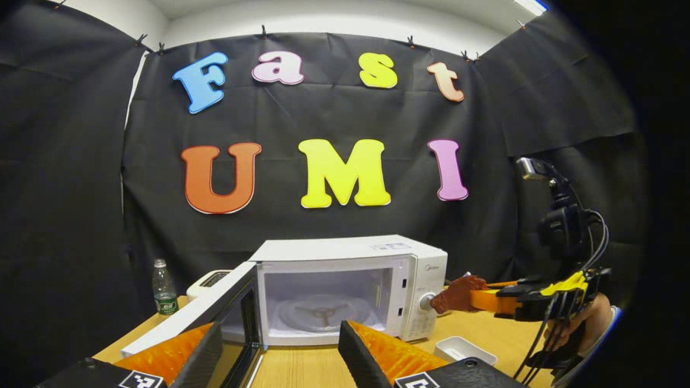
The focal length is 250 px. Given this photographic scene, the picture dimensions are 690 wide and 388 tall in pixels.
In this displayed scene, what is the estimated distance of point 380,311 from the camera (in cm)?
48.9

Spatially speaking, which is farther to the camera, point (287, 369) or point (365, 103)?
point (365, 103)

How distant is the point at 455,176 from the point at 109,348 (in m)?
1.246

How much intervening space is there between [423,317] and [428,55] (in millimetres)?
1299

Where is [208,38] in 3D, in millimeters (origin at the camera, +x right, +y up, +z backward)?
(-604, 924, -860)

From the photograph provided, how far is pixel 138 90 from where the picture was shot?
2.253 feet

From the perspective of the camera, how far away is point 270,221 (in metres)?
0.804

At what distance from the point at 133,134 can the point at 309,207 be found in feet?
2.562

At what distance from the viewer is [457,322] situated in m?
0.520

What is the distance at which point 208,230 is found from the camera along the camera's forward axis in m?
0.735

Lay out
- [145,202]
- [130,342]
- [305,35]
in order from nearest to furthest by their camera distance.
[130,342] < [145,202] < [305,35]

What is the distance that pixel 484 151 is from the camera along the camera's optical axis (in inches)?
37.70

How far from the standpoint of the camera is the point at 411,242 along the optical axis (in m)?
0.563

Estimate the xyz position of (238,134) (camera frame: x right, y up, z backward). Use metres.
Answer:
(-0.380, 0.261, -0.827)

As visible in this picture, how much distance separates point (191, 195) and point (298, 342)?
652 mm

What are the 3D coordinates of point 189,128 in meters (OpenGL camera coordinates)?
(-0.571, 0.302, -0.772)

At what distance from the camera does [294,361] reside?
364 millimetres

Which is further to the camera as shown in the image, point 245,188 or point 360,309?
point 245,188

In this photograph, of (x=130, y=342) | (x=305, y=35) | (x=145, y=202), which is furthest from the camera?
(x=305, y=35)

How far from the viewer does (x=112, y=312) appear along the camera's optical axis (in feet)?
1.531

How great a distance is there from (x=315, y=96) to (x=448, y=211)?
0.733 meters

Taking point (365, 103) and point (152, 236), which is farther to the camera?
point (365, 103)

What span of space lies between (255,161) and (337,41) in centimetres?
80.8
